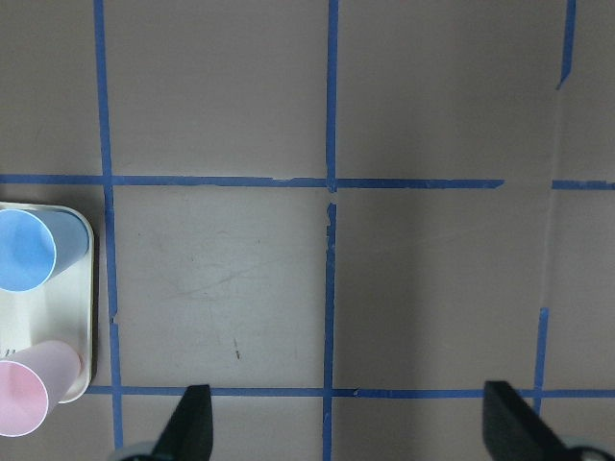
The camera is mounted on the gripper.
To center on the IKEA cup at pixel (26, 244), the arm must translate left.
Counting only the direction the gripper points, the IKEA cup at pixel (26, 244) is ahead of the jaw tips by 283 mm.
